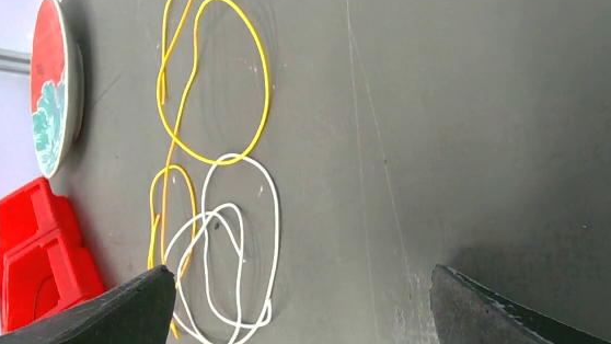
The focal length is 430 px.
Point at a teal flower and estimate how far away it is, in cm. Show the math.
Pixel: (46, 118)
Edge pixels: (43, 173), (50, 81)
Size in pixels = √((50 - 43)² + (173 - 81)²) = 92 px
Real size ≈ 12.7 cm
Depth = focal length · real size / size in pixels = 430 · 12.7 / 92 = 59.4 cm
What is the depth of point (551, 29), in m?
0.121
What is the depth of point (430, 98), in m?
0.152
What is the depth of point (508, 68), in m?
0.131
